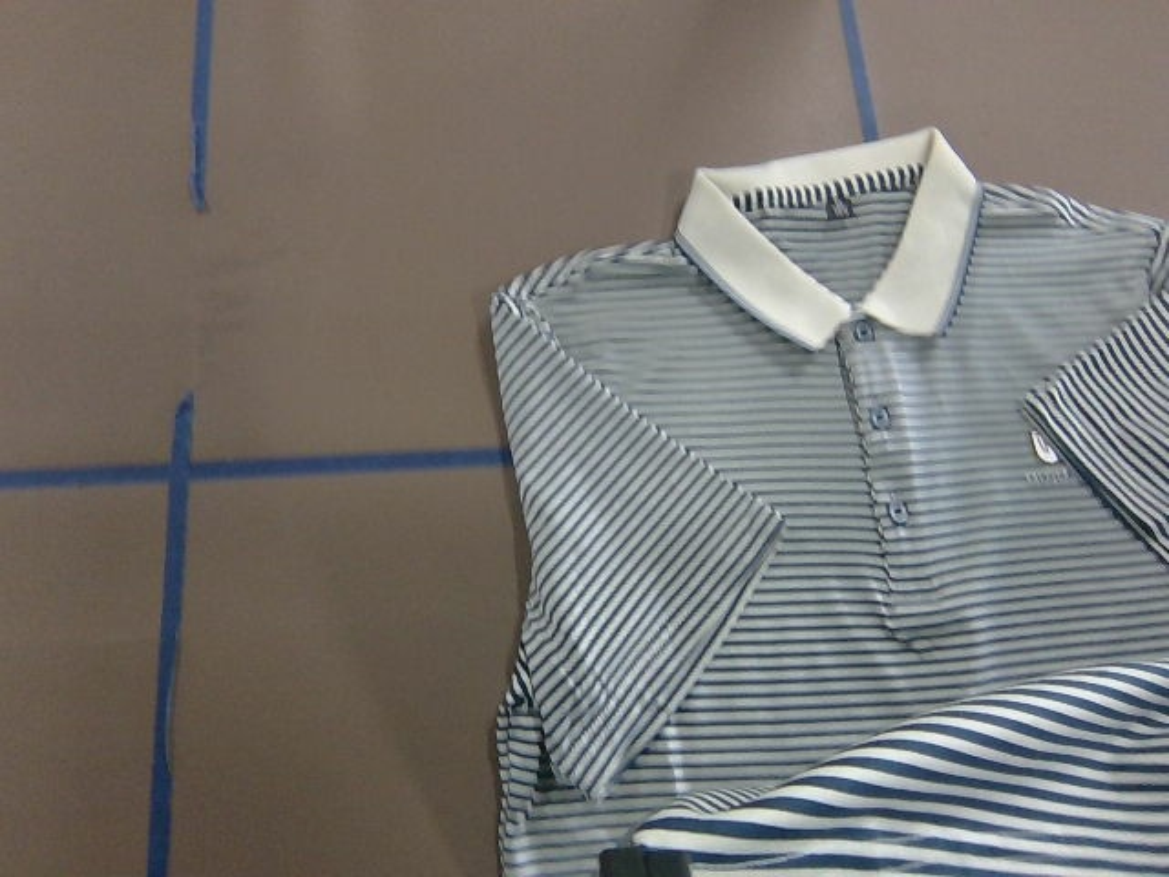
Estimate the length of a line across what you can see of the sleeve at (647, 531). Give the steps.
True size ≈ 13.1 cm
Edge pixels: (530, 542), (780, 519)
Apparent size = √((780 - 530)² + (542 - 519)²) = 251 px
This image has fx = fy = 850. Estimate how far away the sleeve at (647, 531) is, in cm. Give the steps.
Distance = focal length × true size / apparent size = 850 × 13.1 / 251 = 44.4 cm
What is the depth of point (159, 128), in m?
0.488
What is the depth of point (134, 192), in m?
0.476
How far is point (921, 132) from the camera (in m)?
0.514
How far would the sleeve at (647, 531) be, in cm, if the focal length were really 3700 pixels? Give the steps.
Distance = focal length × true size / apparent size = 3700 × 13.1 / 251 = 193.1 cm
